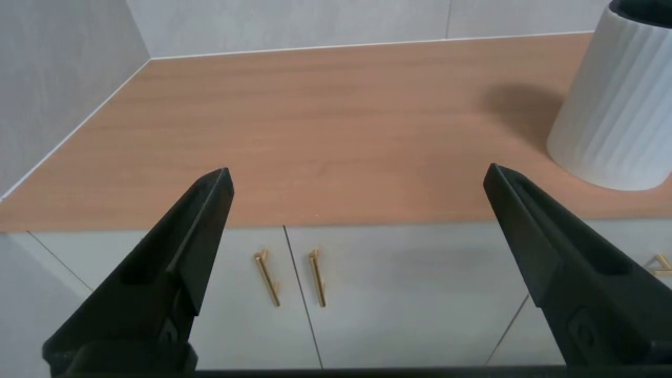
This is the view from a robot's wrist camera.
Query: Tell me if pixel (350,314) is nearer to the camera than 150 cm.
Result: Yes.
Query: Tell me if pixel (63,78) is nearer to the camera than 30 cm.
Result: No.
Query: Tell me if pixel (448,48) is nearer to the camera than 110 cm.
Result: Yes.
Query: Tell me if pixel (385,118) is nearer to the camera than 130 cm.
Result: Yes.
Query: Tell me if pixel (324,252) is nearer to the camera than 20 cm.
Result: No.
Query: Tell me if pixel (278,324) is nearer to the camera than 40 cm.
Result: No.
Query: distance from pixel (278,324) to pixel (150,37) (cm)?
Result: 80.2 cm.
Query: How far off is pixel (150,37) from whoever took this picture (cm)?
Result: 89.2 cm.
